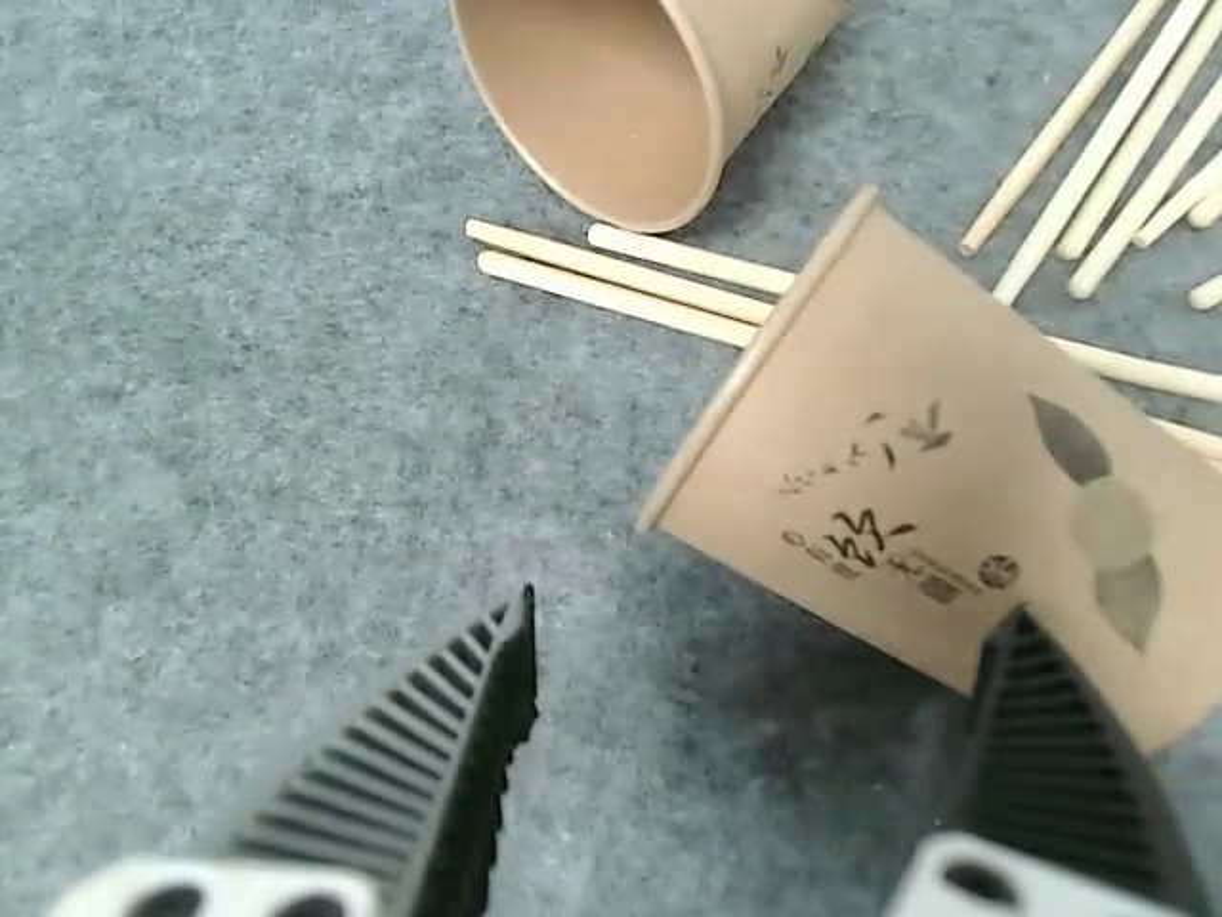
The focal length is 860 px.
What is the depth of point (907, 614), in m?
0.12
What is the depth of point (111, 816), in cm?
17.0
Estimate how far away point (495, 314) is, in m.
0.20
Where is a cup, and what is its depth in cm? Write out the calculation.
Location: (936, 518)
Opposite edges: (894, 656), (1087, 371)
Apparent span = √((1087 − 894)² + (656 − 371)²) = 344 px
Actual span ≈ 4.9 cm
Depth = focal length × actual span / apparent span = 860 × 4.9 / 344 = 12.2 cm
